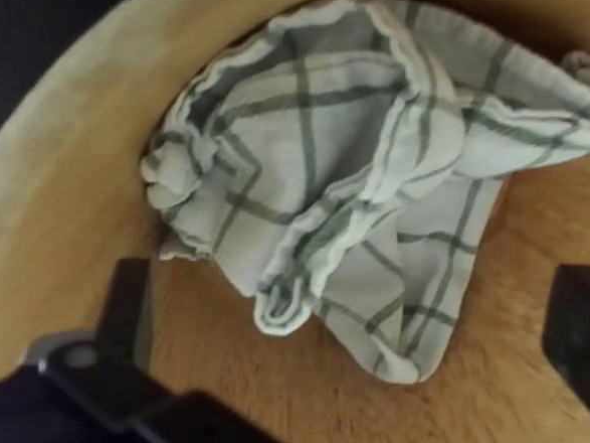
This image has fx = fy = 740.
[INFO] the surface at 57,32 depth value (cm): 30
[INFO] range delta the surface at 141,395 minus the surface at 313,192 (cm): -14
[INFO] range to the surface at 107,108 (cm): 16
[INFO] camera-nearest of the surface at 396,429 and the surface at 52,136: surface at 52,136
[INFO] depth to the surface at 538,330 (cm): 36
